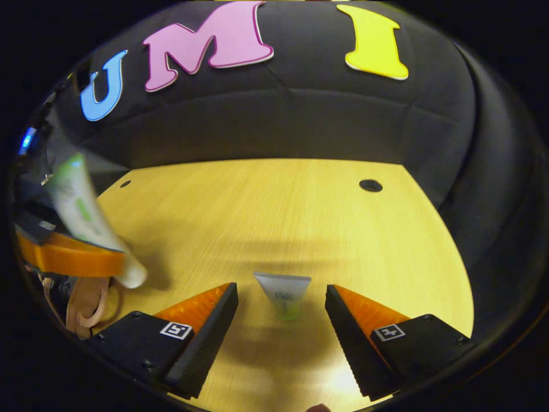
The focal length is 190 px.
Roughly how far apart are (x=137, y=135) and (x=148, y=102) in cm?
17.5

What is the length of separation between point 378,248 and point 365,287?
0.259 ft

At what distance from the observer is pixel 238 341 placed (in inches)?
6.12

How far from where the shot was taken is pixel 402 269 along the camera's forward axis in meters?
0.21

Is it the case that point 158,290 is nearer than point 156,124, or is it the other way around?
point 158,290

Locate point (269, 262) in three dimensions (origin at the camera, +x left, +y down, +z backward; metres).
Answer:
(0.008, 0.093, -0.253)

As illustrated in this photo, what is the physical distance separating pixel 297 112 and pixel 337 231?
12.98 inches

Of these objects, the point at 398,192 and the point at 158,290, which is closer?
the point at 158,290

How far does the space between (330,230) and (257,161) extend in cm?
34.9

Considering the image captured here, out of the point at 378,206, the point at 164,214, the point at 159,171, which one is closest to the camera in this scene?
the point at 378,206

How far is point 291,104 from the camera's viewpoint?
377mm

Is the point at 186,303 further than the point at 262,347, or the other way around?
the point at 262,347

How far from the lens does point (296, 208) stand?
34.6cm

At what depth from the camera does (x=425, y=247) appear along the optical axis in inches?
8.86

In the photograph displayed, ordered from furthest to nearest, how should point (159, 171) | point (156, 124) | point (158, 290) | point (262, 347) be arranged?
point (159, 171) > point (156, 124) > point (158, 290) > point (262, 347)

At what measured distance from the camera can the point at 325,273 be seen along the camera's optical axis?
226 millimetres

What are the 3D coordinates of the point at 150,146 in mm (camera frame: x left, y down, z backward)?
(466, -256, -533)

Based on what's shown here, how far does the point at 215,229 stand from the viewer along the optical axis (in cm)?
31.9

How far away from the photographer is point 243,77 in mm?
328

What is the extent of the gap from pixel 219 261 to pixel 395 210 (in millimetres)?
339

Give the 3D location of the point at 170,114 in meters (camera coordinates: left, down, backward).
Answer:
(0.317, -0.314, -0.421)

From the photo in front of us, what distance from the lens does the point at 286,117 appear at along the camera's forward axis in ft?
1.35

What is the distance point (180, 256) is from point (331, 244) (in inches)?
9.91
